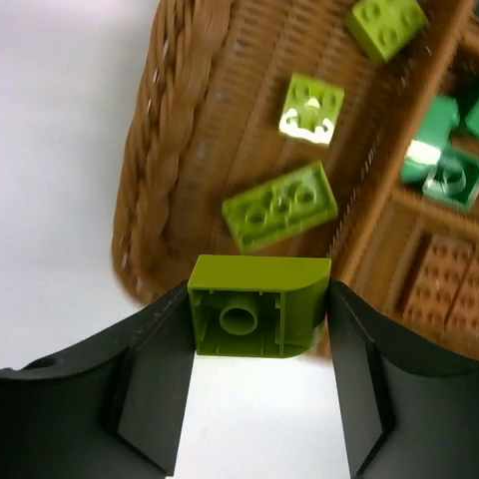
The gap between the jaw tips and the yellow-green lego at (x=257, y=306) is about 19 mm.
